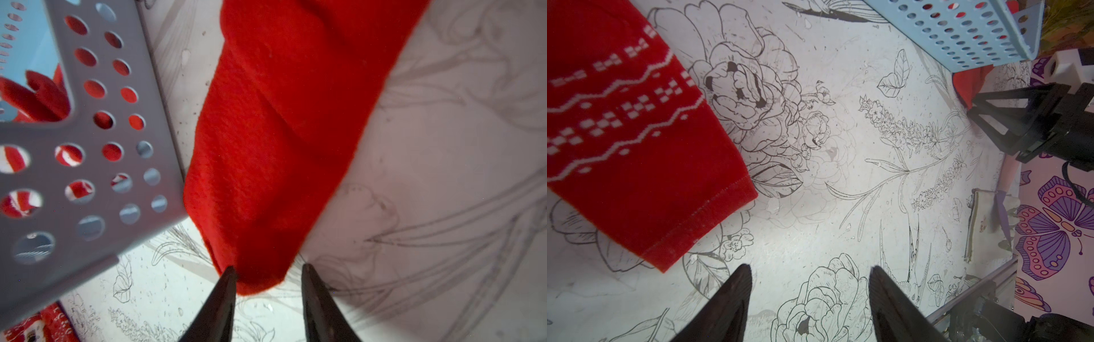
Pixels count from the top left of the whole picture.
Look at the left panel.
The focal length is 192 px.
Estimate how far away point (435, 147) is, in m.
0.07
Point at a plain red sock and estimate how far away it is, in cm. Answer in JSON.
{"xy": [281, 133], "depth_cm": 8.3}
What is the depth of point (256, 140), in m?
0.09
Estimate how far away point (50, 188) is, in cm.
7.2
